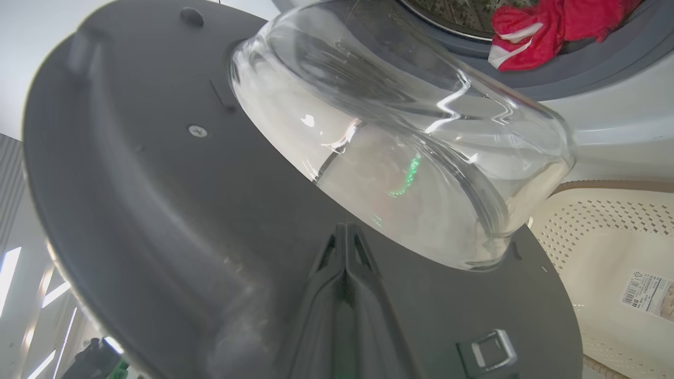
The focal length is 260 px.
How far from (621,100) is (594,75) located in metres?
0.039

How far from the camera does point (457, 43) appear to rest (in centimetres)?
34.2

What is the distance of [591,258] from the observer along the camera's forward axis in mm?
355

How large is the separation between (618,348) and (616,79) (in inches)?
14.22

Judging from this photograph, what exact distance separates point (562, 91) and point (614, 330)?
1.150 feet

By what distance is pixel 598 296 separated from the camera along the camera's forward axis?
355 millimetres

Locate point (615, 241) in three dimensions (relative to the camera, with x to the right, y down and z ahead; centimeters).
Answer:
(39.8, 4.7, 34.9)

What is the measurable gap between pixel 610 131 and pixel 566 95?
0.067 m

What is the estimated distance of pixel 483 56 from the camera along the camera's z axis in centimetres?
34.4

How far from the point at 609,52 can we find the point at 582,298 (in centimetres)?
31.3

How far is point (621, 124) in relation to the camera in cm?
26.6

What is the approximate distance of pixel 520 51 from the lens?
31.0cm

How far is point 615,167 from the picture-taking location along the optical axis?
318 millimetres

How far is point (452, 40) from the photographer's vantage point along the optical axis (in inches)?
13.45

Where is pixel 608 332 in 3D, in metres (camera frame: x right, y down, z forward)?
(0.392, 0.179, 0.349)

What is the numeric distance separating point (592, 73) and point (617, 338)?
0.369 metres

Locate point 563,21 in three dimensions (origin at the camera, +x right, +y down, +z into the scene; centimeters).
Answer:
(25.2, -20.7, 27.1)

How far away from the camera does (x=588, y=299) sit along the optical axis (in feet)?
1.158
